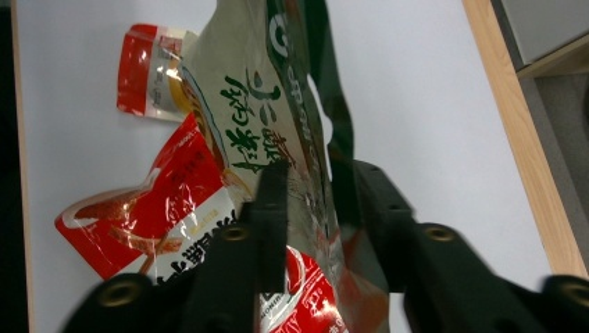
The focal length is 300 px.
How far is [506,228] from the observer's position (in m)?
0.344

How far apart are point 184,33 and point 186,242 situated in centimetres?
18.8

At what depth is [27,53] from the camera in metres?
0.242

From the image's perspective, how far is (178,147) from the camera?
0.240m

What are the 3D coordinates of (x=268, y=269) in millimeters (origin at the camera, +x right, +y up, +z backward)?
(-6, -26, -76)

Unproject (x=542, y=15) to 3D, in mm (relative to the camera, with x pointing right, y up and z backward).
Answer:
(976, 591, -1178)

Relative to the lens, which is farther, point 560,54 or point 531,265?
point 560,54

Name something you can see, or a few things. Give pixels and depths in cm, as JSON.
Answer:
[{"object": "large red packet", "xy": [152, 208], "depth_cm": 22.1}]

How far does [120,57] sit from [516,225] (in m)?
0.444

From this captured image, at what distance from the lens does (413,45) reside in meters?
0.368

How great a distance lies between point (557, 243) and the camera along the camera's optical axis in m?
0.388

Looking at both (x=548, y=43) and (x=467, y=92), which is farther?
(x=548, y=43)

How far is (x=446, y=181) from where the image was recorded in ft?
1.100

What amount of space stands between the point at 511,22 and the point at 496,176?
1308mm

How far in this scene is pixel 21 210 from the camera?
234 mm

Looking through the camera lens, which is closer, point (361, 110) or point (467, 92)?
point (361, 110)

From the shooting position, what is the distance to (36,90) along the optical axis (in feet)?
0.780

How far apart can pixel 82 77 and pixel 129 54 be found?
46 mm
